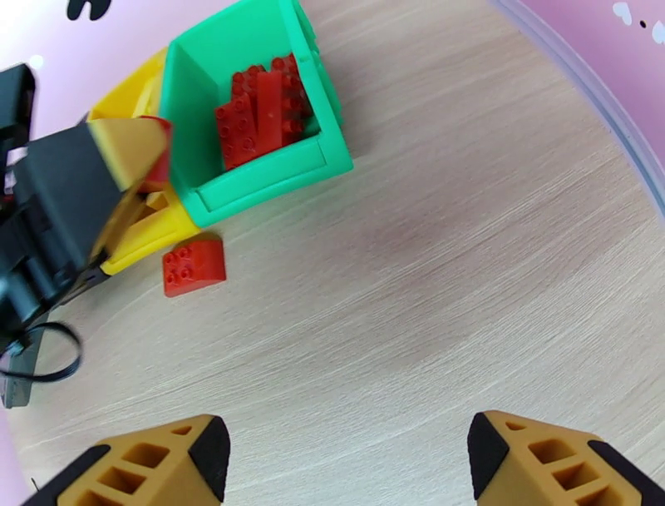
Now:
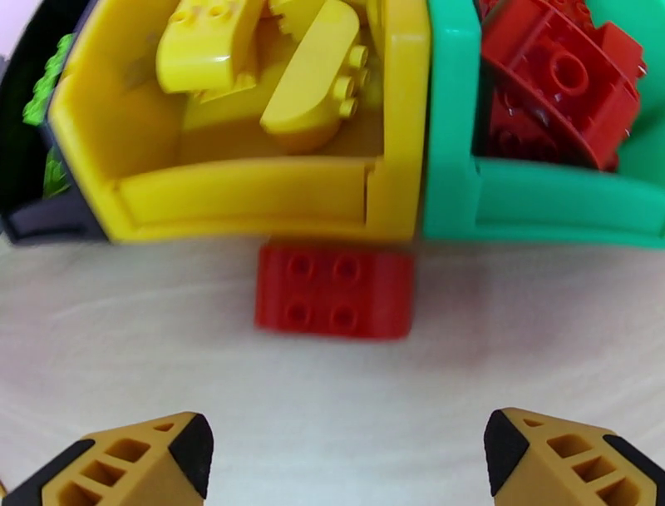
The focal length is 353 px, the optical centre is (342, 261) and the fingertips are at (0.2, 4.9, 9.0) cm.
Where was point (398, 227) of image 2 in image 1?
[189, 227]
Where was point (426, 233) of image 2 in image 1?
[198, 225]
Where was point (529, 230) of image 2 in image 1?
[235, 204]
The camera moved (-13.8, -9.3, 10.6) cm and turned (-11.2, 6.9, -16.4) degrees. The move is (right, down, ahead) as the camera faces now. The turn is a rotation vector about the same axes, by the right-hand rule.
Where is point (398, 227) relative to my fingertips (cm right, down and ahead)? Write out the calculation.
In image 1: (189, 227)
Lens distortion: too large to triangulate
Depth by eye: about 10.6 cm
Right of the camera = (x - centre x) * depth / focal length = (398 - 342) * 10.6 / 353 = 1.7 cm
Down from the camera = (y - centre y) * depth / focal length = (227 - 261) * 10.6 / 353 = -1.0 cm
From the fingertips = (right, down, depth) - fingertips = (1.7, -1.0, 10.6) - (0.2, 4.9, 9.0) = (1.5, -5.9, 1.6) cm
Would the fingertips close on that exact spot? no
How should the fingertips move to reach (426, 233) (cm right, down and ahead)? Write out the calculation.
In image 1: (198, 225)
Lens distortion: too large to triangulate
Depth by eye: about 10.4 cm
Right of the camera = (x - centre x) * depth / focal length = (426 - 342) * 10.4 / 353 = 2.5 cm
Down from the camera = (y - centre y) * depth / focal length = (233 - 261) * 10.4 / 353 = -0.8 cm
From the fingertips = (right, down, depth) - fingertips = (2.5, -0.8, 10.4) - (0.2, 4.9, 9.0) = (2.3, -5.7, 1.4) cm
Would the fingertips close on that exact spot? no
